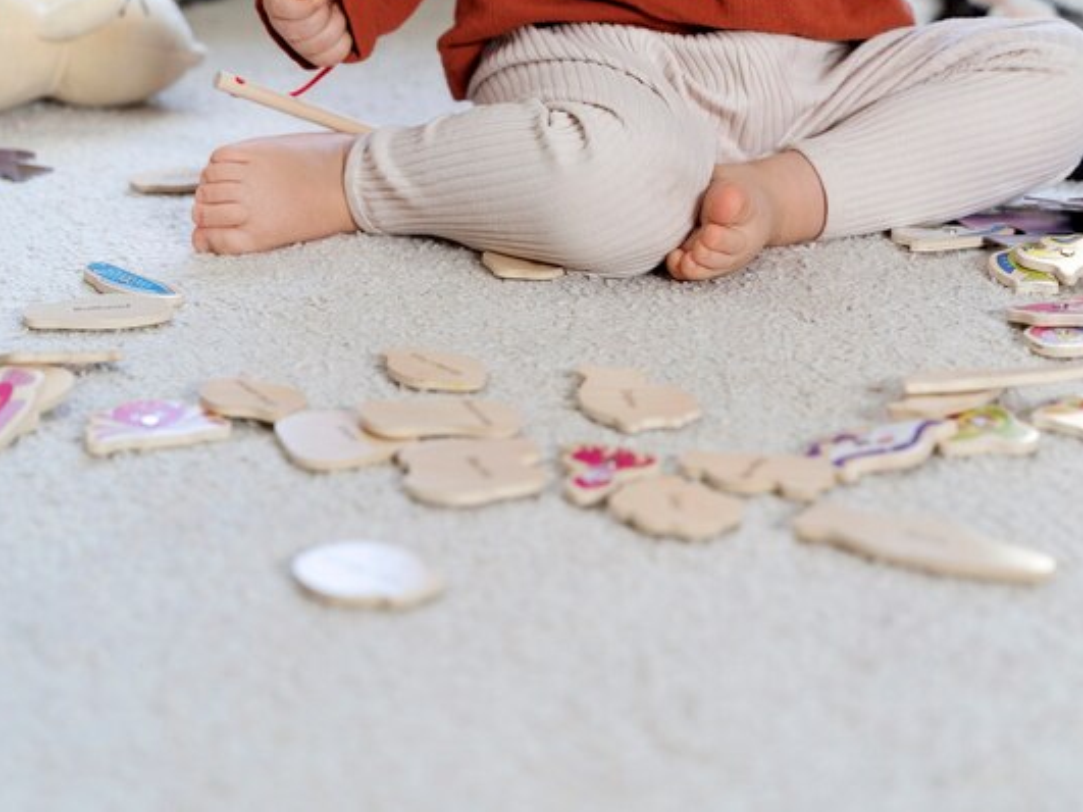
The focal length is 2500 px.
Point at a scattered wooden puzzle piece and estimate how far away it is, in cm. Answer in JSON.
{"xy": [922, 543], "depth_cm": 100.9}
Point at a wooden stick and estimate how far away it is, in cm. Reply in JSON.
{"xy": [288, 105], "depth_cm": 134.5}
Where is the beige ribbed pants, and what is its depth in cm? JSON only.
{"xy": [731, 98], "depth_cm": 135.1}
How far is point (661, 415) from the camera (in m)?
1.11
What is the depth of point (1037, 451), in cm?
109.0
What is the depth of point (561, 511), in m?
1.04
